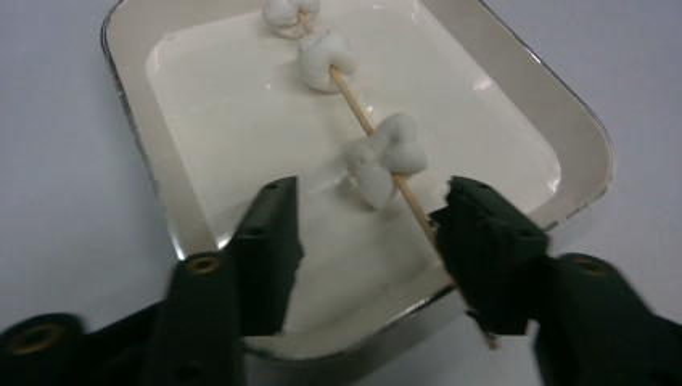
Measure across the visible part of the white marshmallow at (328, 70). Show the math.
Real span ≈ 2.3 cm
Endpoints: (328, 31), (328, 92)
Apparent span = 92 - 31 = 61 px
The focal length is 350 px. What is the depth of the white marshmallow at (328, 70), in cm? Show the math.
Depth = focal length · real span / apparent span = 350 · 2.3 / 61 = 13.2 cm
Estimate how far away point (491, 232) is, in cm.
7.1
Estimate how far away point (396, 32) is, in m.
0.165
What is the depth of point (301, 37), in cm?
15.6
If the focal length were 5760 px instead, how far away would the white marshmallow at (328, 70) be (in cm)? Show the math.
Depth = focal length · real span / apparent span = 5760 · 2.3 / 61 = 217.2 cm
